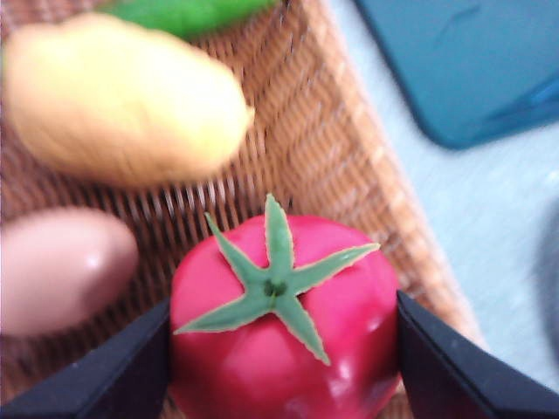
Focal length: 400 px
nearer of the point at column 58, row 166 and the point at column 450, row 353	The point at column 450, row 353.
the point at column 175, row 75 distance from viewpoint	152 mm.
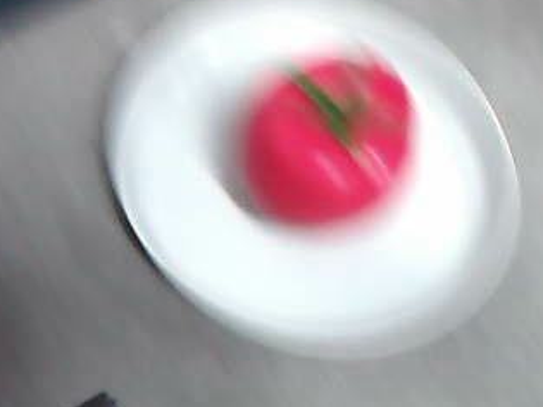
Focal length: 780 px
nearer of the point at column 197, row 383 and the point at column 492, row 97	The point at column 197, row 383.
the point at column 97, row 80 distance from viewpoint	376 mm.
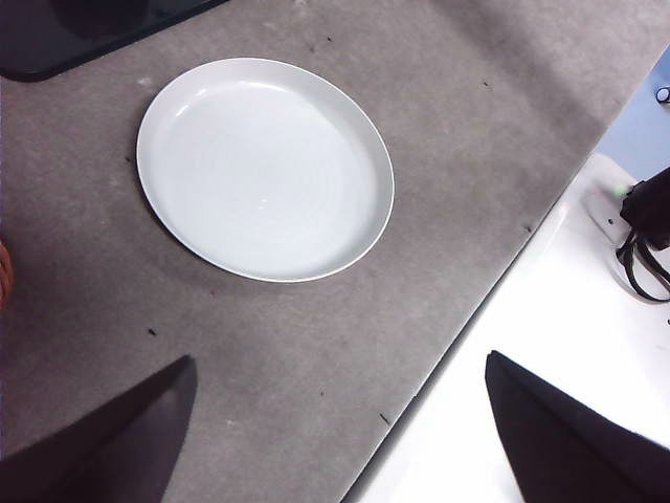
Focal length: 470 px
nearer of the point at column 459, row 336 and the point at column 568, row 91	The point at column 459, row 336.
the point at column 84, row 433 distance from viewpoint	84 mm.
